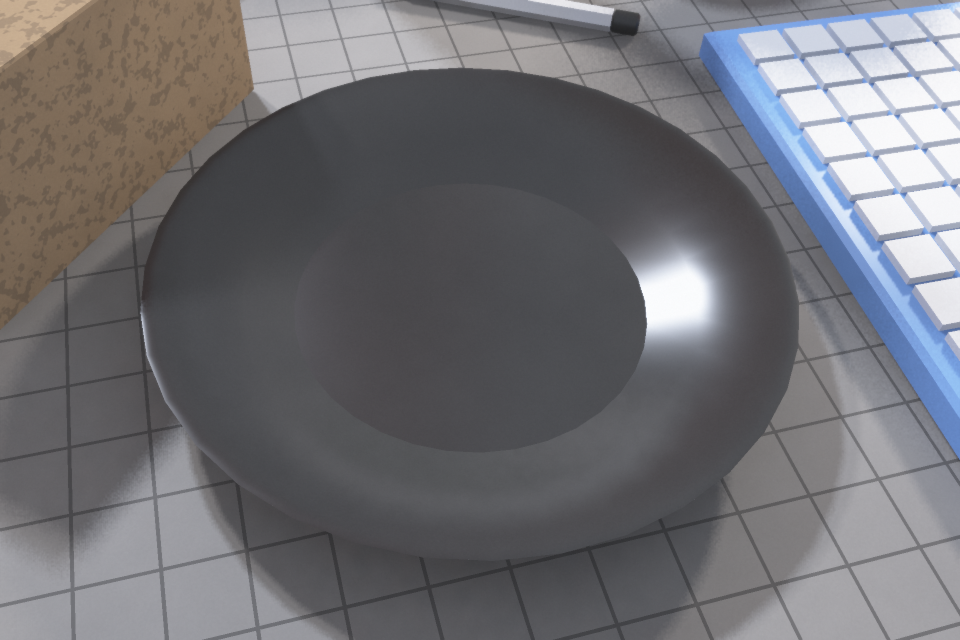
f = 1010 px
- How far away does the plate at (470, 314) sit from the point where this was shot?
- Approximately 0.310 m.
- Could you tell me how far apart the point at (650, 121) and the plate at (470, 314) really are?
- Approximately 0.097 m.
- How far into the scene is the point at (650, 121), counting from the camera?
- Approximately 0.346 m.
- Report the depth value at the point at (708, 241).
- Approximately 0.320 m.
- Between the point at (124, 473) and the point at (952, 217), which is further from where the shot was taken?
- The point at (952, 217).
